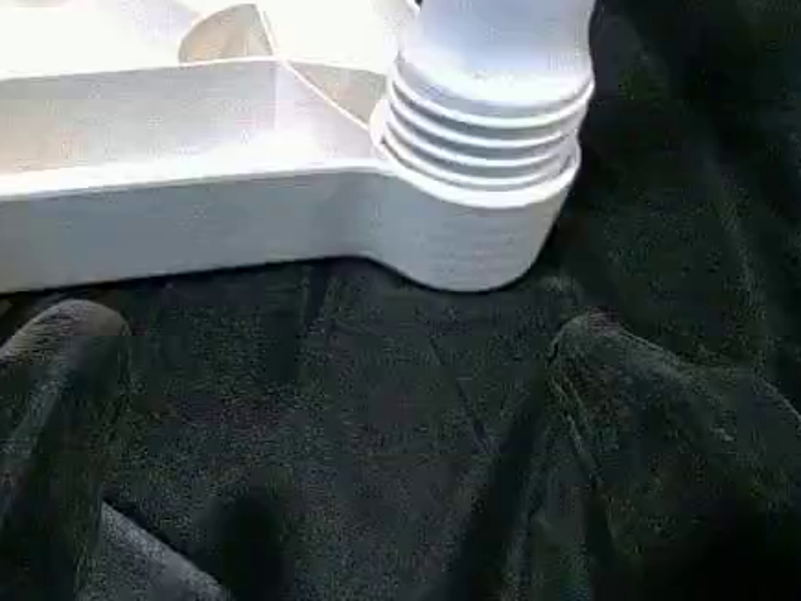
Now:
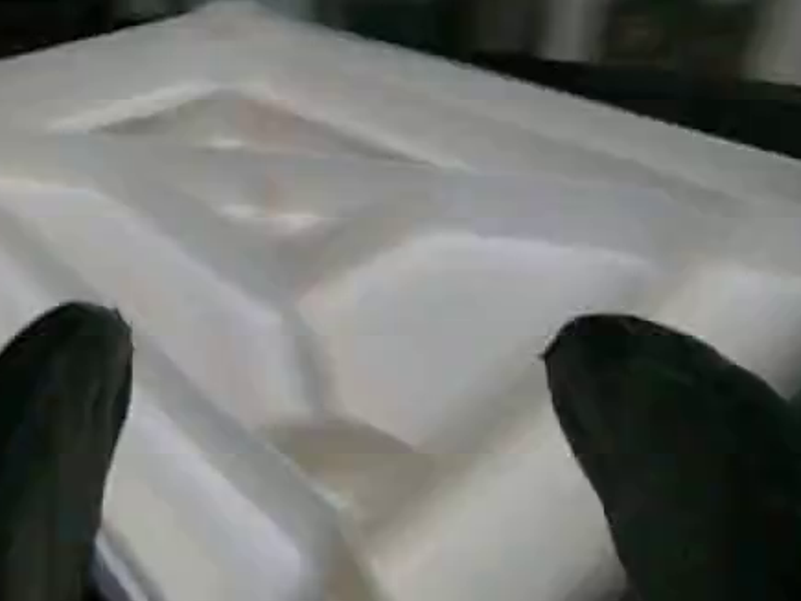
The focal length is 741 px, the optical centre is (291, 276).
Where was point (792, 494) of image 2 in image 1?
on the gripper
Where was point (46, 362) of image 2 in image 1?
on the gripper
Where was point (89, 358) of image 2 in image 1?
on the gripper
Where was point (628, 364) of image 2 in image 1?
on the gripper
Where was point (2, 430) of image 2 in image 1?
on the gripper
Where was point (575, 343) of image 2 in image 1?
on the gripper
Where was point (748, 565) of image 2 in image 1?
on the gripper
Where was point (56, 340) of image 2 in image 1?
on the gripper
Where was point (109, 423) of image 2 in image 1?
on the gripper
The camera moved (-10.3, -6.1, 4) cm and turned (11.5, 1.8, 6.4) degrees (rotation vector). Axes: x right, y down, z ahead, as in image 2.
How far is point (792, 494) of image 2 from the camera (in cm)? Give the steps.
In image 1: it moves with the camera, so can't triangulate
Depth ≈ 6.2 cm
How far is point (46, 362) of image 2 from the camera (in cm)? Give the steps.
In image 1: it moves with the camera, so can't triangulate
Depth ≈ 7.9 cm
